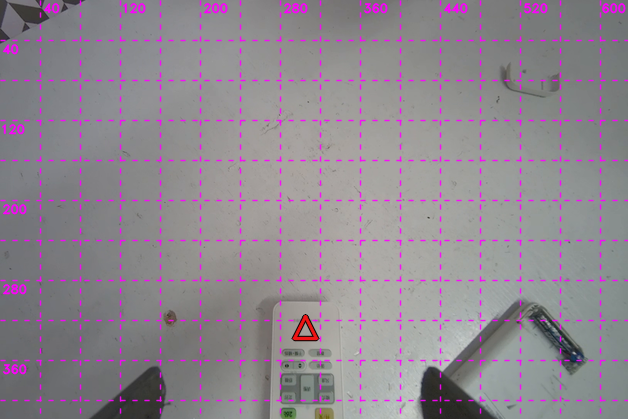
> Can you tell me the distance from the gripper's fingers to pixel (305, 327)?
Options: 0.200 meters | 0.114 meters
0.114 meters
